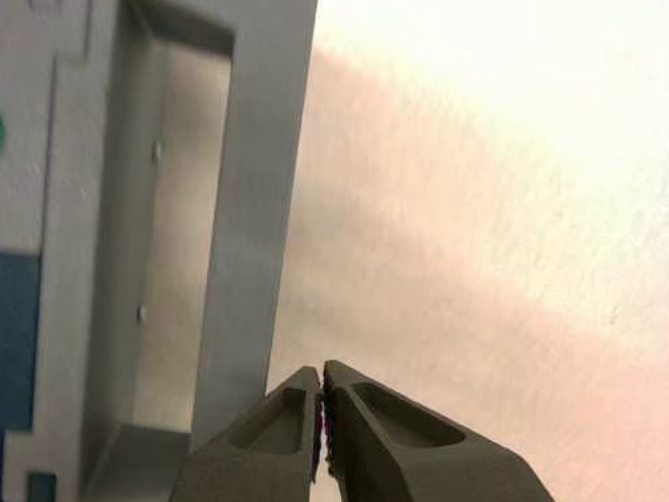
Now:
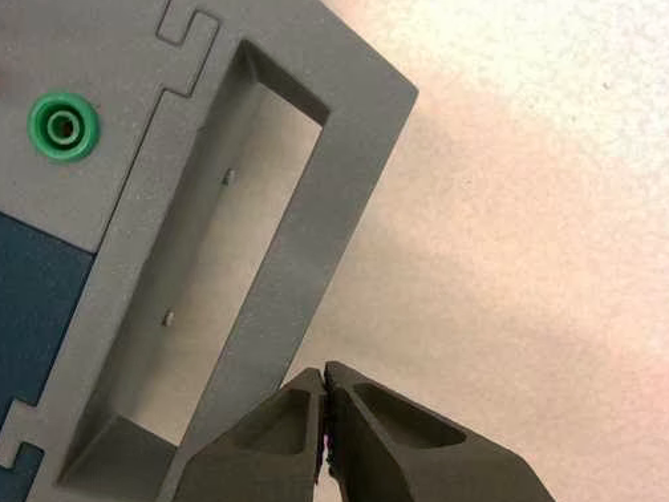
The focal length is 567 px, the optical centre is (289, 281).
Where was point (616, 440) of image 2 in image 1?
out of view
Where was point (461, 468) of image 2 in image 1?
on the gripper
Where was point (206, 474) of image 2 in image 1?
on the gripper
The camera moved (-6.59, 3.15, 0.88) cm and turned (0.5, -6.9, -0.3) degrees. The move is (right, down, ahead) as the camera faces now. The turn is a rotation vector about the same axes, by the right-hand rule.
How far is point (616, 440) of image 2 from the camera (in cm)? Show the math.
In image 1: out of view, so can't triangulate
Depth by eye ~ 20.9 cm
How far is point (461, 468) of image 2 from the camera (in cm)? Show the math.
In image 1: it moves with the camera, so can't triangulate
Depth by eye ~ 8.2 cm
